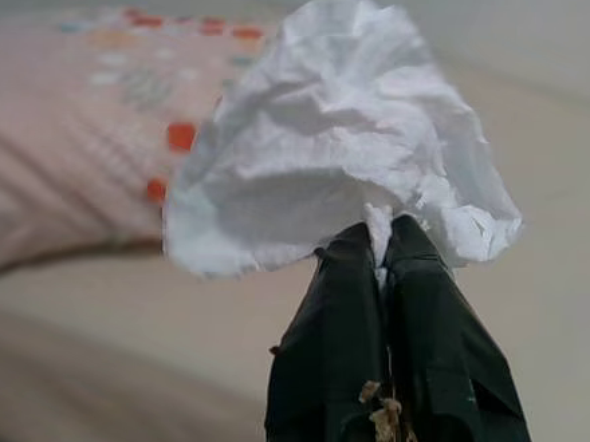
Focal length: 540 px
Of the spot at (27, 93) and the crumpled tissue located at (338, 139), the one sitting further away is the spot at (27, 93).
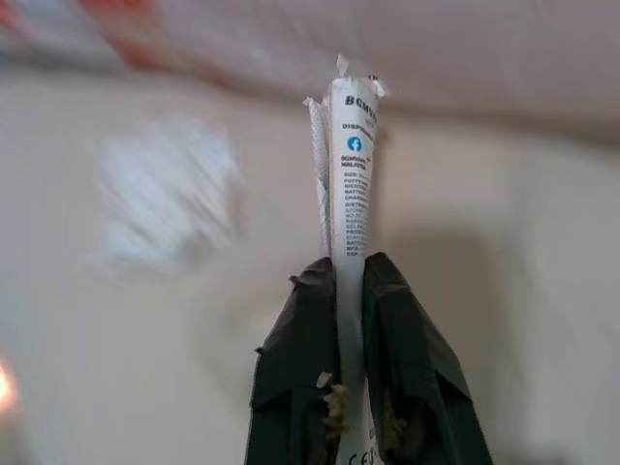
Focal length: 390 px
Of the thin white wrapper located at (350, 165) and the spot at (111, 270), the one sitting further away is the spot at (111, 270).
